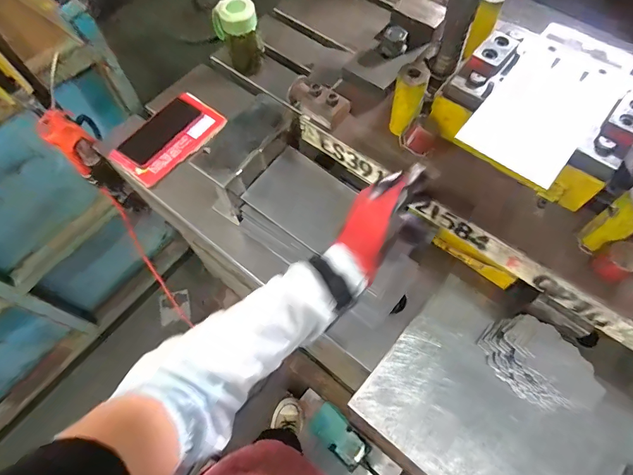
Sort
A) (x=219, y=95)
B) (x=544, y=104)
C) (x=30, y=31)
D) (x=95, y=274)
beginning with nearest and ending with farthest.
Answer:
(x=544, y=104) → (x=219, y=95) → (x=30, y=31) → (x=95, y=274)

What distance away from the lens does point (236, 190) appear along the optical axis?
58.8 centimetres

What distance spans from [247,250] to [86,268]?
992 millimetres

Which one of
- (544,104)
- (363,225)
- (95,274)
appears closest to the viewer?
(363,225)

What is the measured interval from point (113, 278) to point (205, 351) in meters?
1.345

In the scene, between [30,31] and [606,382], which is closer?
[606,382]

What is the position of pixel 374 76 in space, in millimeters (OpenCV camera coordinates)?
(91, -248, 609)

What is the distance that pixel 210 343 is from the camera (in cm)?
35.8

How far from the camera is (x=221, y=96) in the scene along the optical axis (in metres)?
0.866

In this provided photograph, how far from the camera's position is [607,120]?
0.459m

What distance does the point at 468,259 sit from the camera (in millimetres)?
577

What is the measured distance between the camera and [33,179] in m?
1.034

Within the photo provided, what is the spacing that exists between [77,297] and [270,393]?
31.58 inches

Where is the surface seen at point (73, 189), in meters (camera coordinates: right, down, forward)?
(-0.681, -0.132, 1.123)

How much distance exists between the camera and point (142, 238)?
1520mm

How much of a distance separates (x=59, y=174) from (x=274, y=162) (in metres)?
0.765

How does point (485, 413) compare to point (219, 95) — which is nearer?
point (485, 413)

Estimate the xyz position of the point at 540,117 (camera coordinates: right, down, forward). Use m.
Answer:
(0.277, -0.147, 0.474)

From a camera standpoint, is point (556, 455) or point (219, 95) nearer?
point (556, 455)

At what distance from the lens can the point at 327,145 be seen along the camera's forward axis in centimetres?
60.7

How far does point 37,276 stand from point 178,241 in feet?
1.822

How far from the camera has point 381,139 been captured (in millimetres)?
608

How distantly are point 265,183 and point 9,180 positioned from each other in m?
0.769
